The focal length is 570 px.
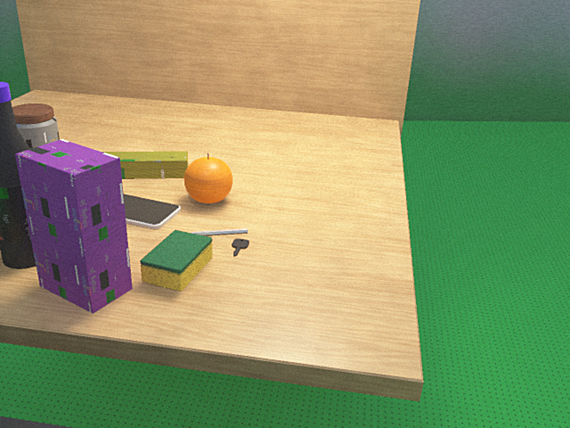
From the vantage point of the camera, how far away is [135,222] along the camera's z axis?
0.841m

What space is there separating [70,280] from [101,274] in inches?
1.52

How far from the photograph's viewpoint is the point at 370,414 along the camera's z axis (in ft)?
5.314

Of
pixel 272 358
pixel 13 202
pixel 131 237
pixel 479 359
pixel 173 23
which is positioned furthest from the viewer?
pixel 479 359

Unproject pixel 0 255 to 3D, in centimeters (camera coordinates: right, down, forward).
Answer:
(-38.1, 5.5, 75.7)

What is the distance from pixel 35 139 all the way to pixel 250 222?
14.74 inches

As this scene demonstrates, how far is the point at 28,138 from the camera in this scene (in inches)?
35.61

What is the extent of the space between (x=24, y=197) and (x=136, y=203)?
0.259 metres

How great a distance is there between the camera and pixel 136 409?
1598 mm

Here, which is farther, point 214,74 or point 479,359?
point 479,359

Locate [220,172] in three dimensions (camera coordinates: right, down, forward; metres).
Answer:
(-0.101, -0.065, 0.887)

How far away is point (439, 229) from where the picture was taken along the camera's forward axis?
8.666 feet

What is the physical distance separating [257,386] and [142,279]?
1.082 m

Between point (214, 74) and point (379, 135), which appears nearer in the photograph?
point (379, 135)

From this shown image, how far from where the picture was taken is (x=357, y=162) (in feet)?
3.643

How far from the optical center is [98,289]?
2.132 feet

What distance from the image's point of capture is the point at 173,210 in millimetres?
876
